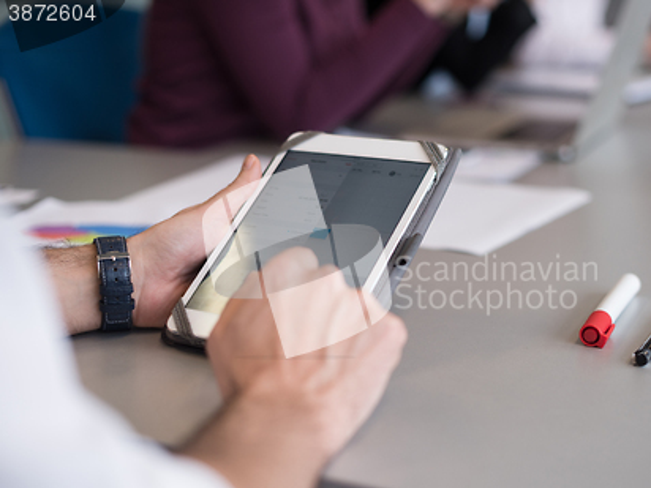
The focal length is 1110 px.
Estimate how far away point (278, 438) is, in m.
0.93
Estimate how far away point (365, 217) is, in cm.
114.1
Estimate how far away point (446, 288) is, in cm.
128.5
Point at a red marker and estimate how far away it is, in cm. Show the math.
Location: (609, 311)
Endpoints: (587, 345), (634, 275)
Span in the image = sqrt((634 - 587)**2 + (345 - 275)**2) = 84 px
Actual span ~ 8.8 cm
Distance from the camera = focal length * actual span / span in the image = 1110 * 8.8 / 84 = 116.3 cm
